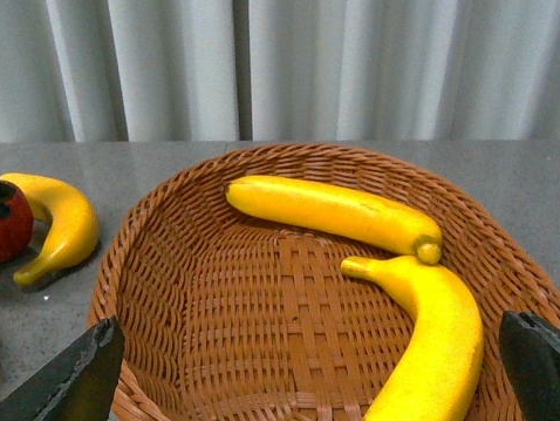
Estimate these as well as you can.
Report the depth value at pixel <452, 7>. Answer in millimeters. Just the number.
578
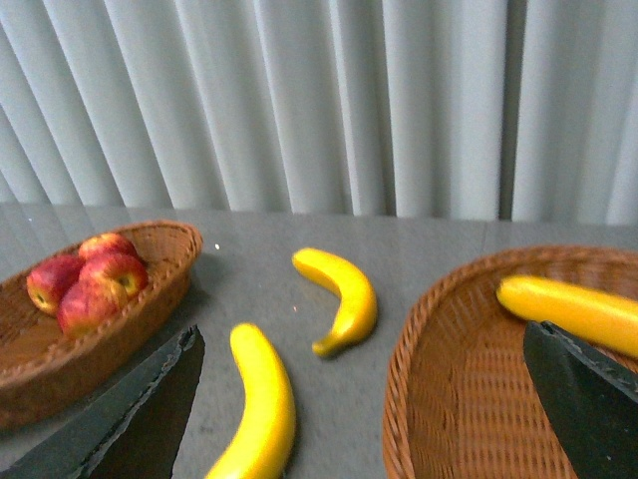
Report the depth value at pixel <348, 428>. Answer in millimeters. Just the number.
309
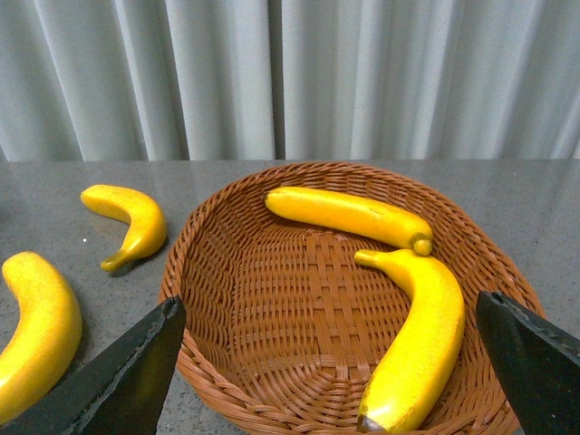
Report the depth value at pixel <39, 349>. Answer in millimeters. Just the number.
238
